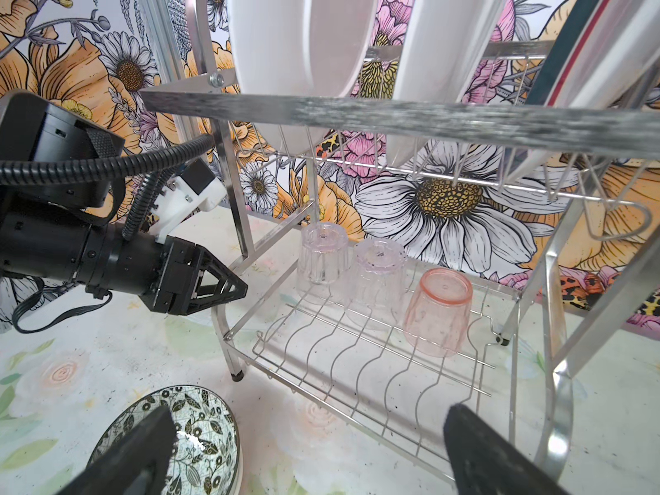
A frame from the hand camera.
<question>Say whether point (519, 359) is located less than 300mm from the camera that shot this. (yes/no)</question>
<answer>No</answer>
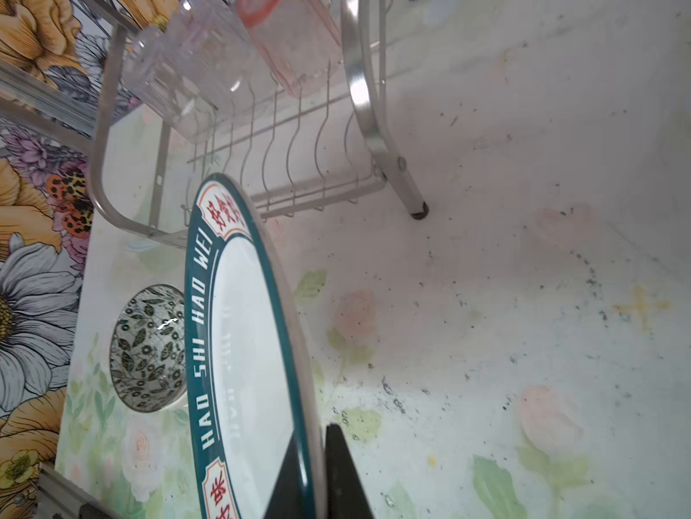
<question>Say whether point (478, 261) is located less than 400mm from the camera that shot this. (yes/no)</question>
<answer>Yes</answer>
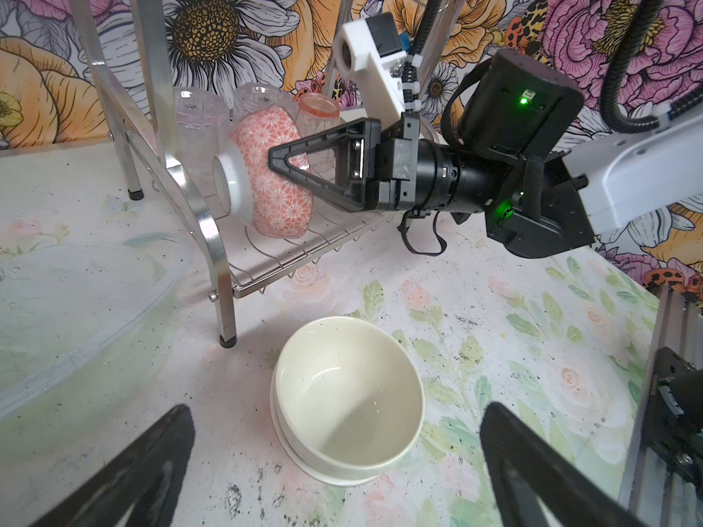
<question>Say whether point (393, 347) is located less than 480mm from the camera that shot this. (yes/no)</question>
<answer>Yes</answer>
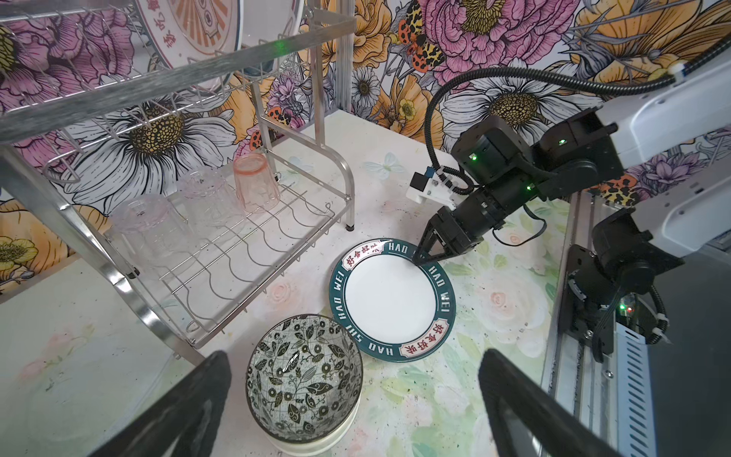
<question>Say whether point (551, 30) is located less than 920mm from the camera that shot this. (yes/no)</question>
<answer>Yes</answer>
